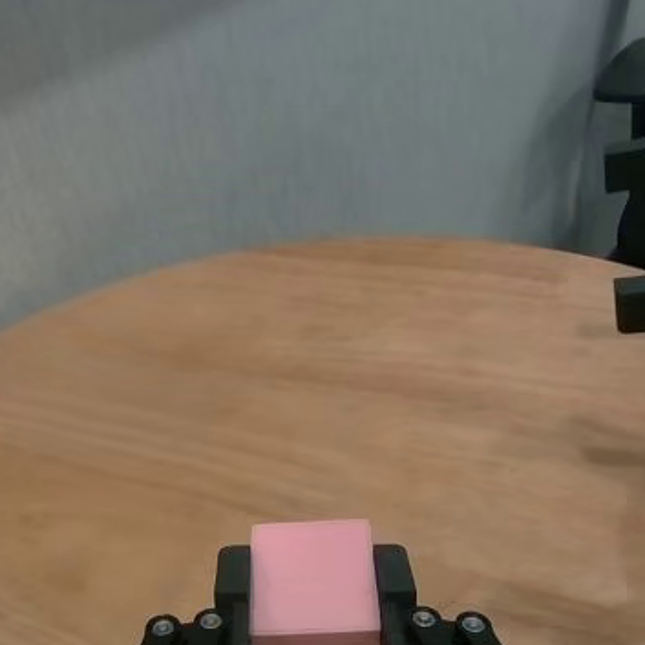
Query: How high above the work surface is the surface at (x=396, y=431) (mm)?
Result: It's 0 mm up.
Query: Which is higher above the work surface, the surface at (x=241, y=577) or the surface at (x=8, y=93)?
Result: The surface at (x=8, y=93) is higher.
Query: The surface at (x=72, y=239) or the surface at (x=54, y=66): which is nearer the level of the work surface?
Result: It's the surface at (x=72, y=239).
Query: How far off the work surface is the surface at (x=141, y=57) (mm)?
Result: Its height is 107 mm.
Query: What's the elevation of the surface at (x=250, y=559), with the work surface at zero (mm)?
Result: Its height is 97 mm.
